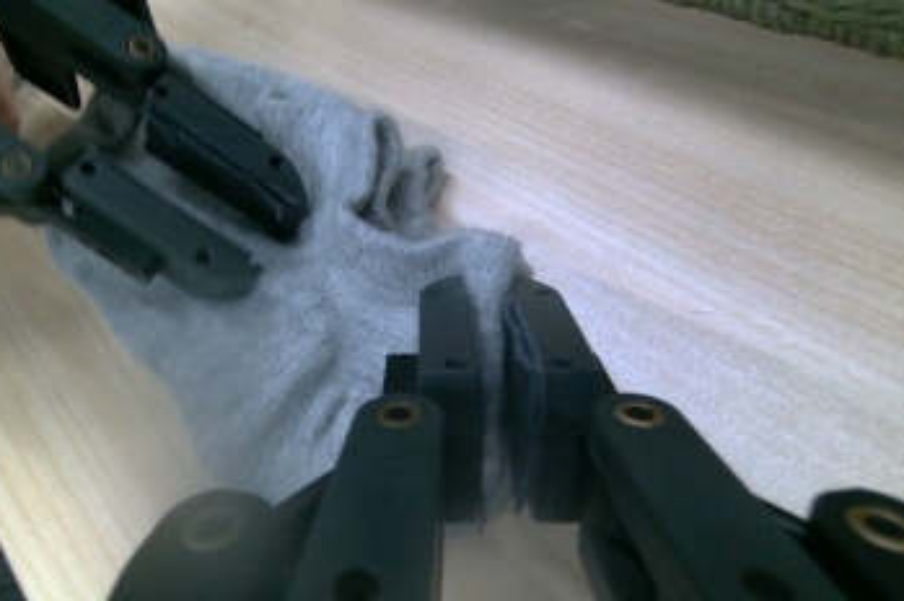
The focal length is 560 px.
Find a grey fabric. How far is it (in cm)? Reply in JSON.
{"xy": [268, 361], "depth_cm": 10.5}
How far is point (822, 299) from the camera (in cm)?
9.8
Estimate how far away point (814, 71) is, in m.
0.115
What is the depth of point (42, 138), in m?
0.197
